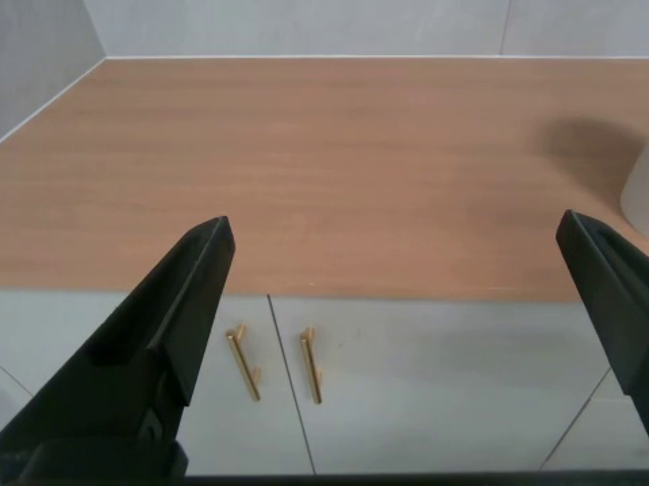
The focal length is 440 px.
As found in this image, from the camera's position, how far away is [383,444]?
70.7cm

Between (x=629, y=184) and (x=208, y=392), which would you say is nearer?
(x=629, y=184)

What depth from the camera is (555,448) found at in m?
0.689

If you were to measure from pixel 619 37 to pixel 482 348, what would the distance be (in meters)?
0.640

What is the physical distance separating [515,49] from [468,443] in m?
0.679

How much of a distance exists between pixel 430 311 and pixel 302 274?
0.122 meters

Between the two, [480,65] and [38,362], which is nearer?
[38,362]

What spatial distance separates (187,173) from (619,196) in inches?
19.28

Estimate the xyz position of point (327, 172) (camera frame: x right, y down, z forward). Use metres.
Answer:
(0.005, -0.083, 0.518)

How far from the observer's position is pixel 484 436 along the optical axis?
0.657 metres

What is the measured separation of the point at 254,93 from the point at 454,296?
1.546 ft

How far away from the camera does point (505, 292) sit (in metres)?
0.372

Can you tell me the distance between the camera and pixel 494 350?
45.0cm

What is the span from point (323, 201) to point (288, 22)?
443 millimetres

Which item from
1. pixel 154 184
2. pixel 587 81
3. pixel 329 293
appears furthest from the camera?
pixel 587 81

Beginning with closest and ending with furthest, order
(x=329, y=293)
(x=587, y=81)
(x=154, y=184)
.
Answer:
(x=329, y=293) → (x=154, y=184) → (x=587, y=81)

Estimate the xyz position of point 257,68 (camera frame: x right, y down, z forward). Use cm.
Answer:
(-11.3, -29.9, 76.9)

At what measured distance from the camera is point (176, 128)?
620 millimetres

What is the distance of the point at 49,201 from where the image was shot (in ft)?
1.690

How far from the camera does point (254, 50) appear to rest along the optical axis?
0.803m

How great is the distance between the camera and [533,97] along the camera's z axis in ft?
2.092

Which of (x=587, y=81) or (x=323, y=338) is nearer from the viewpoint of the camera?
(x=323, y=338)

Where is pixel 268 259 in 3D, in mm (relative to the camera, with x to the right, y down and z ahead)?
(-51, 16, 415)
